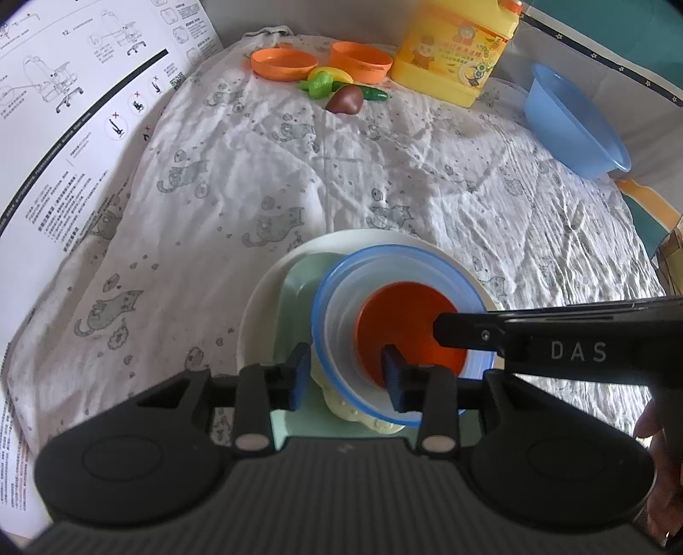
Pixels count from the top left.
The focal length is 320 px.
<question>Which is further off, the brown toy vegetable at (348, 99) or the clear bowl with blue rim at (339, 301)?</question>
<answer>brown toy vegetable</answer>
